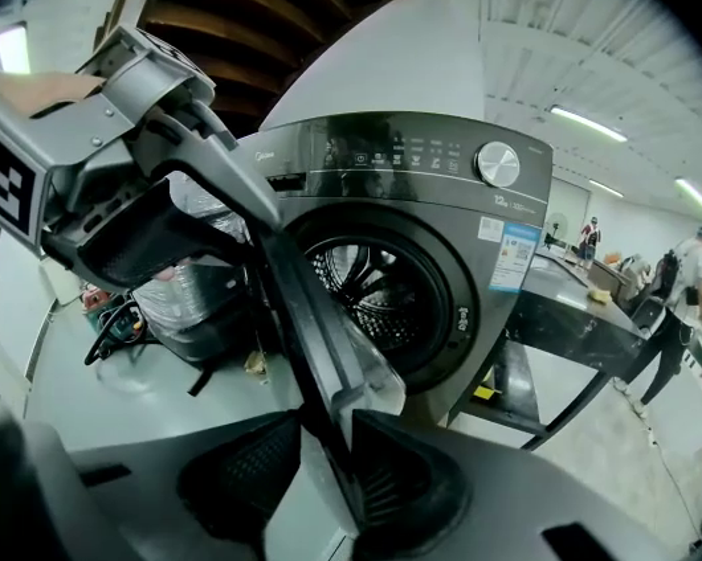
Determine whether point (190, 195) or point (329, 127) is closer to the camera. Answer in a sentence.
Of point (190, 195) and point (329, 127), the shallower in depth is point (329, 127).

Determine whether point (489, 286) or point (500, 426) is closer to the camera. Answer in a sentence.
Of point (489, 286) and point (500, 426), the shallower in depth is point (489, 286).

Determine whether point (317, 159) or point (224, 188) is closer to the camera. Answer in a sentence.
Of point (317, 159) and point (224, 188), the shallower in depth is point (224, 188).

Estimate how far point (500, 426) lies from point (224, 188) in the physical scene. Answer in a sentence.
From point (224, 188) to point (500, 426) it is 101.9 cm.

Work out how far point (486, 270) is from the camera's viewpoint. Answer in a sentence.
The camera is separated from point (486, 270) by 29.3 cm.

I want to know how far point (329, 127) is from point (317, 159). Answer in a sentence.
The 3D distance between point (329, 127) and point (317, 159) comes to 5.3 cm.

